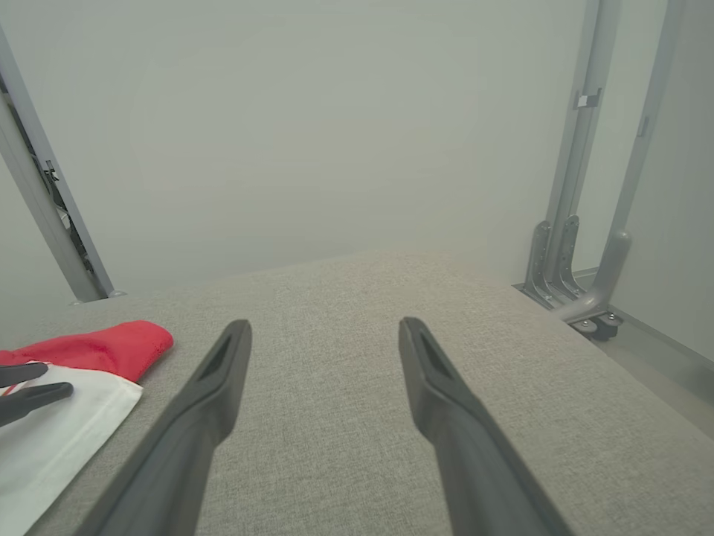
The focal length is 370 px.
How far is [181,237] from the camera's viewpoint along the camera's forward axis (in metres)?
0.698

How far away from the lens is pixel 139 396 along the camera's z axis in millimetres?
248

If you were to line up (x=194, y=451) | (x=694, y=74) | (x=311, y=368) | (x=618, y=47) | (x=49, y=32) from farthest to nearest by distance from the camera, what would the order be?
(x=618, y=47), (x=694, y=74), (x=49, y=32), (x=311, y=368), (x=194, y=451)

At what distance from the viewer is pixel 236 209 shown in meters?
0.704

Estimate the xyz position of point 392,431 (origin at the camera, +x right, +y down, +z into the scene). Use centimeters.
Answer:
(2.2, 10.3, 22.8)

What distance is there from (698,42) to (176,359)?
857 mm

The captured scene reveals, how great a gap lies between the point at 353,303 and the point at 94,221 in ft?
1.862

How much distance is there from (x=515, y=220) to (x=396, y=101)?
394 millimetres

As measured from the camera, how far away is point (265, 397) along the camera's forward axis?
9.84 inches

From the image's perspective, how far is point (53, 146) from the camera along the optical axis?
0.578m

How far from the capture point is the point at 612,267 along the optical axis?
0.815 metres

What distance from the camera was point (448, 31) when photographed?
68.0cm

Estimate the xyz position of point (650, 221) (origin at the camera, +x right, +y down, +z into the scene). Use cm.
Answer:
(54.4, -8.5, 73.3)

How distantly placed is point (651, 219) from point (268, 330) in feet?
2.486

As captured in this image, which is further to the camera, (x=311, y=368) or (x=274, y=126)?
(x=274, y=126)

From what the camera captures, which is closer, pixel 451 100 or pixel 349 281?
pixel 349 281

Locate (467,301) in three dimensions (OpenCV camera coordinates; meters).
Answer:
(0.108, 0.034, 0.373)

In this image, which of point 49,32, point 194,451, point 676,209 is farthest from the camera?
point 676,209

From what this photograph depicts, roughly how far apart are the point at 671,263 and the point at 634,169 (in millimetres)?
187

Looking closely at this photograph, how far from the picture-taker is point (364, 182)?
752mm

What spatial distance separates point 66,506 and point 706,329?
90.3 centimetres

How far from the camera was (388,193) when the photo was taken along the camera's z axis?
77.5 centimetres

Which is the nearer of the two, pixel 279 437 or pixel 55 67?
pixel 279 437
